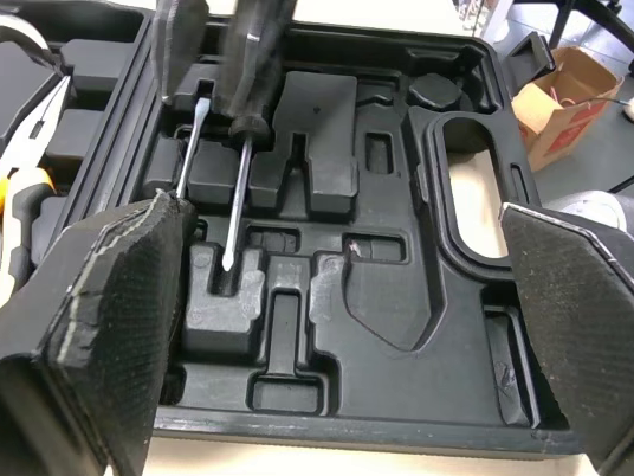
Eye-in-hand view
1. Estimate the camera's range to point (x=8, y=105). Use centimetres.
21.4 centimetres
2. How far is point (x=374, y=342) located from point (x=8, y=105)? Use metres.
0.197 metres
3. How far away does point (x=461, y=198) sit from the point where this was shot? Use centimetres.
23.1 centimetres
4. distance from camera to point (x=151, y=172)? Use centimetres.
20.0 centimetres
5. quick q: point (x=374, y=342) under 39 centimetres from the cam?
Yes
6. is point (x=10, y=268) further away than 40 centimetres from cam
No
